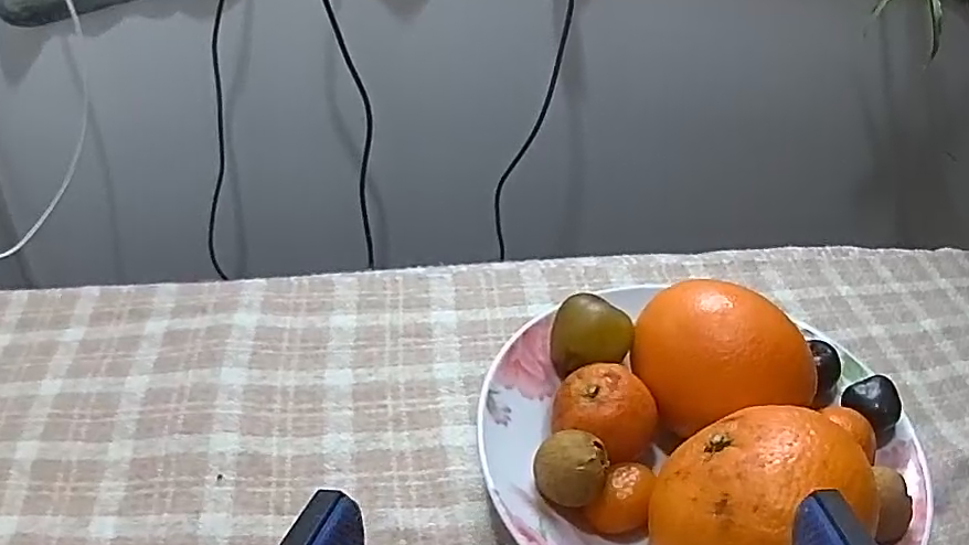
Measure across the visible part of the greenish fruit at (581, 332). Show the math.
Actual size ≈ 3.3 cm
Edges: (550, 341), (632, 319)
Size in pixels = √((632 − 550)² + (341 − 319)²) = 85 px
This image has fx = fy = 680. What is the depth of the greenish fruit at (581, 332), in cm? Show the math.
Distance = focal length × actual size / size in pixels = 680 × 3.3 / 85 = 26.4 cm
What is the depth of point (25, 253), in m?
0.44
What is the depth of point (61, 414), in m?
0.24
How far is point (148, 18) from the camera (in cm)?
37.4
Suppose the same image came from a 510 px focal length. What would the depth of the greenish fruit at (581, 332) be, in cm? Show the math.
Distance = focal length × actual size / size in pixels = 510 × 3.3 / 85 = 19.8 cm
